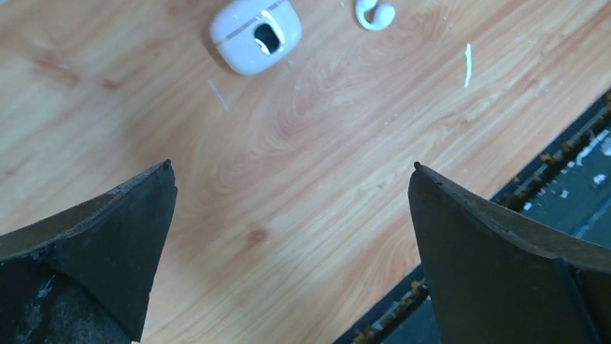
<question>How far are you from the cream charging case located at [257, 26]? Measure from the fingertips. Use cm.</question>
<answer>12.1 centimetres</answer>
